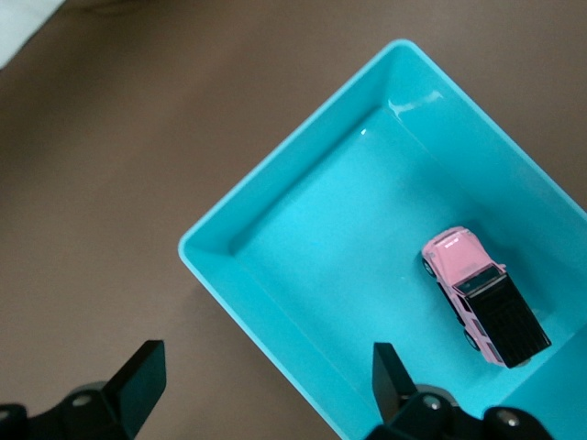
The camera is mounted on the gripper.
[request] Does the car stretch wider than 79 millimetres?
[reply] no
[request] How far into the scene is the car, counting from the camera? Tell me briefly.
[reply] Close to 297 millimetres.
